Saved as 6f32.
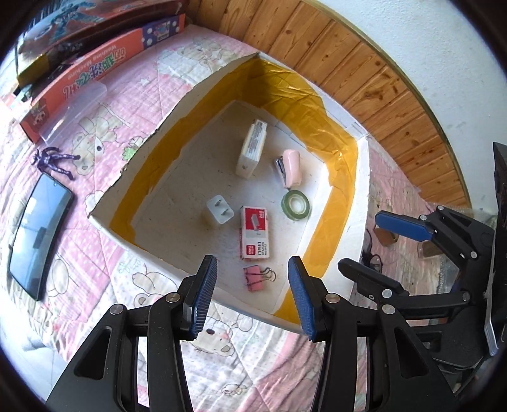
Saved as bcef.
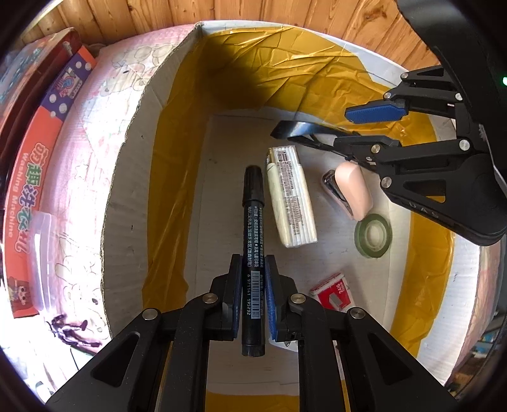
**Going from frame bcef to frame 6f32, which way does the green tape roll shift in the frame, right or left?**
left

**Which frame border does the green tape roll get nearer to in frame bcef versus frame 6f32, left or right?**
right

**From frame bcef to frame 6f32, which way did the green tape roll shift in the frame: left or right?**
left

